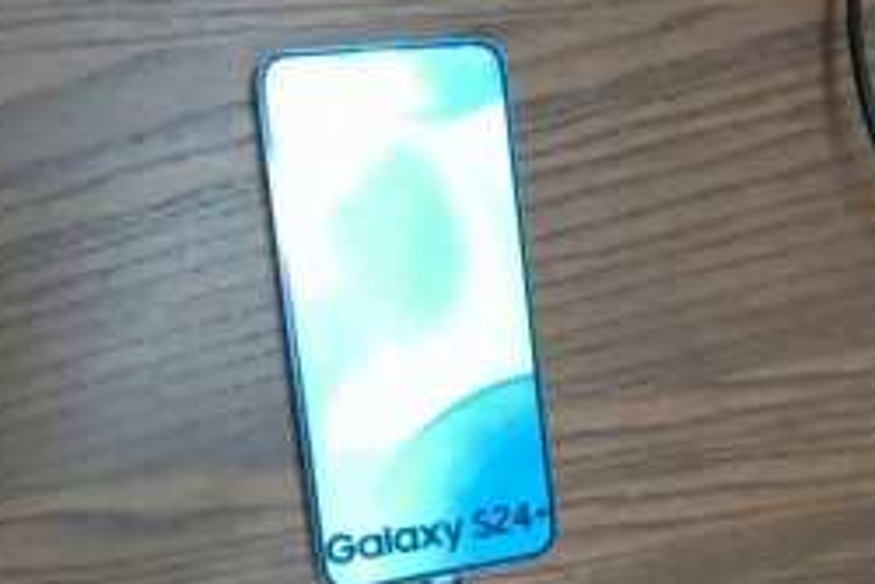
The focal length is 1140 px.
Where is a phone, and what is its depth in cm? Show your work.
Position in the image: (390, 152)
Endpoints: (379, 45), (435, 574)
Size in pixels = √((435 − 379)² + (574 − 45)²) = 532 px
Actual size ≈ 15.7 cm
Distance = focal length × actual size / size in pixels = 1140 × 15.7 / 532 = 33.6 cm
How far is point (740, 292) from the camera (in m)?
0.378
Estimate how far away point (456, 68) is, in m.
0.335
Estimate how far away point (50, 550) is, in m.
0.320
